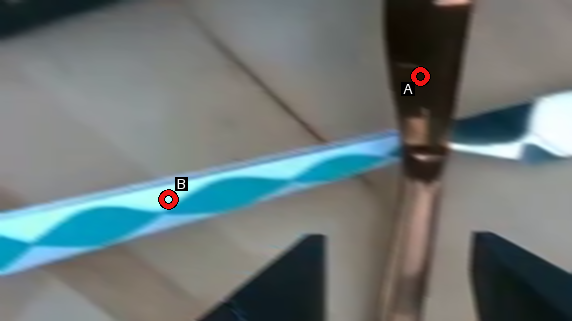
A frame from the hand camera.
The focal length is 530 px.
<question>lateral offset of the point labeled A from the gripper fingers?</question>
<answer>0.1 in to the right</answer>
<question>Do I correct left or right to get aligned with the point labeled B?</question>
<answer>left</answer>
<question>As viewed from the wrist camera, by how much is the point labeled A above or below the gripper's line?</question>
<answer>1.4 in up</answer>
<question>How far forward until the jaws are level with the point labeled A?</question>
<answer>0.7 in</answer>
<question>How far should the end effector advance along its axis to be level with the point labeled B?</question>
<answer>1.0 in</answer>
